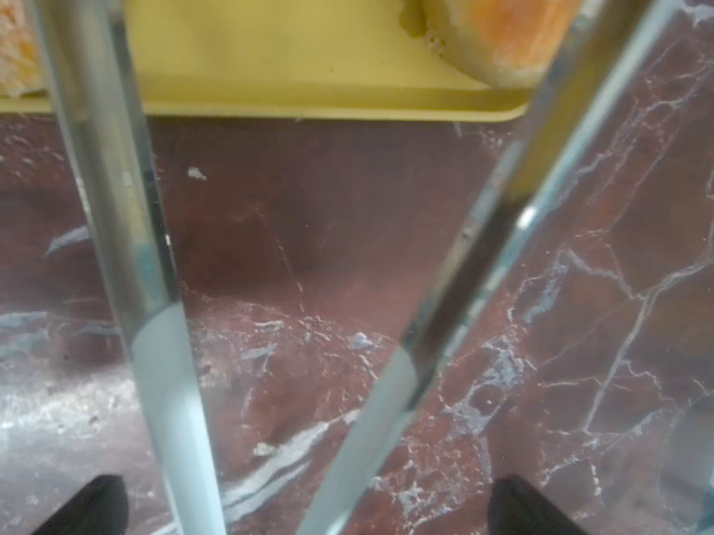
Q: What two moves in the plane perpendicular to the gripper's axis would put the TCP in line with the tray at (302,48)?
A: 0.2 centimeters to the left; 9.1 centimeters up.
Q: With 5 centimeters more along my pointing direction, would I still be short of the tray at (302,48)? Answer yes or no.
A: Yes.
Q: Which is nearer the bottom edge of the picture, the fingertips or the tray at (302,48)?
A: The fingertips.
